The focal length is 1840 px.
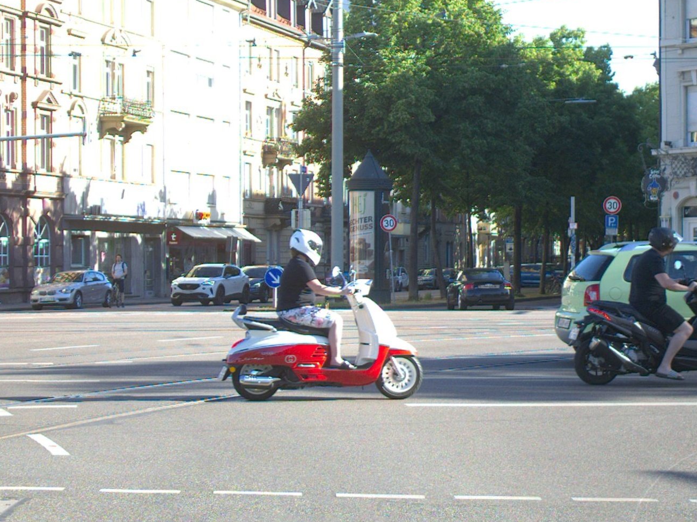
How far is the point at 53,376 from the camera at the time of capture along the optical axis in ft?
66.0

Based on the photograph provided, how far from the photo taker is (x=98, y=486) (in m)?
11.0

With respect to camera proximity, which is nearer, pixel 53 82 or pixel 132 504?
pixel 132 504

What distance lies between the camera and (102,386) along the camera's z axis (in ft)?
61.4

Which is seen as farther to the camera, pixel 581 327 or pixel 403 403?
pixel 581 327

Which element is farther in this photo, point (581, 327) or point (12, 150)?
point (12, 150)

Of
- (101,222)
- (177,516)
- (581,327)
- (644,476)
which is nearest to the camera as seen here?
(177,516)

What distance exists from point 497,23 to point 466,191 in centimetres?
968

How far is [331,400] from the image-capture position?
57.0 ft

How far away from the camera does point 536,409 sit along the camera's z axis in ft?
55.0

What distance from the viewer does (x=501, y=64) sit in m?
69.6

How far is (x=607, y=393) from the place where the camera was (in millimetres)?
18586

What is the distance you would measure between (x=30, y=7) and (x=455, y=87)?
17.1 m

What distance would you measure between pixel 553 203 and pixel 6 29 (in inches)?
967

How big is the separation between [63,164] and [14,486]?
65.4 metres

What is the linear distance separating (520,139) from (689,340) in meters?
50.3

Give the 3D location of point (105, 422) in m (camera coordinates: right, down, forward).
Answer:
(-2.00, 1.32, 15.12)

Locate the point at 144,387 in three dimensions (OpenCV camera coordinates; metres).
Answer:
(-2.11, 1.30, 18.95)

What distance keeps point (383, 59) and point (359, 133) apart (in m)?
6.90

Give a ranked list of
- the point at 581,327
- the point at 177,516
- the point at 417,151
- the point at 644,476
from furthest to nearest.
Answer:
the point at 417,151 → the point at 581,327 → the point at 644,476 → the point at 177,516

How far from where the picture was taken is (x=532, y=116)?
69483mm

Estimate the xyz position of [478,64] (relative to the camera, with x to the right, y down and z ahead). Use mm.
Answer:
(4874, -7323, 68895)

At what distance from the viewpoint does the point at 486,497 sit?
1104 cm
